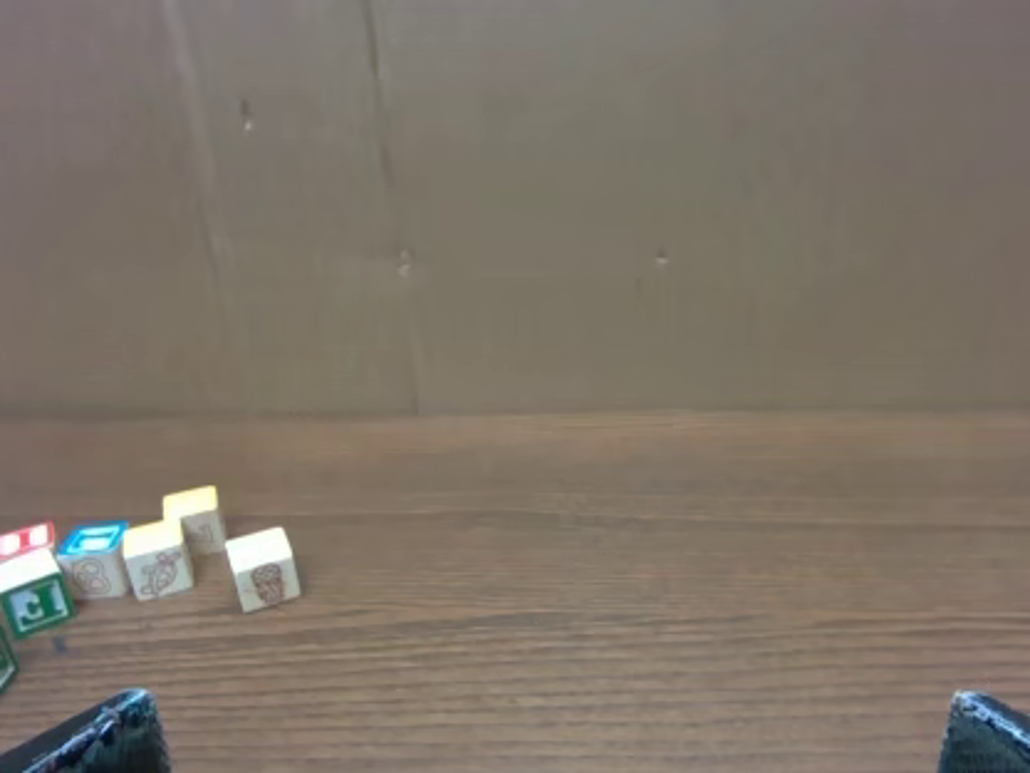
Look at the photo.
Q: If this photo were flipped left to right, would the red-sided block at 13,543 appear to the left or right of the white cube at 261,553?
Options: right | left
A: right
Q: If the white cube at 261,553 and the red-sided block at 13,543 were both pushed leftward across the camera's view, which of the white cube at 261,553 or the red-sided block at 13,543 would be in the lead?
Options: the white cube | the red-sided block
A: the red-sided block
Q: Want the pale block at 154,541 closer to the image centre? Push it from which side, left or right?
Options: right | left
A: left
